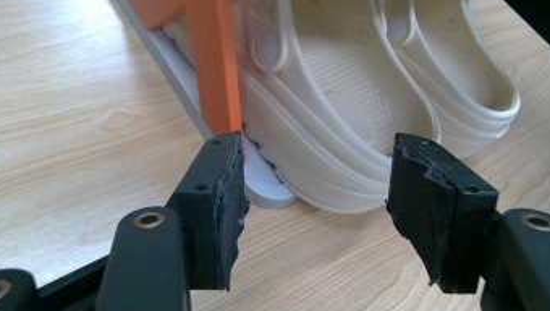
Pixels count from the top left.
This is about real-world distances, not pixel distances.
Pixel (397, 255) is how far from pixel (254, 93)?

Around 13.2 centimetres.

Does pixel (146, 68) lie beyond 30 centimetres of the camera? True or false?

False.

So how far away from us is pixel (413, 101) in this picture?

Around 20.0 centimetres.

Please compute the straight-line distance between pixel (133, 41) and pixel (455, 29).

Around 23.6 centimetres.

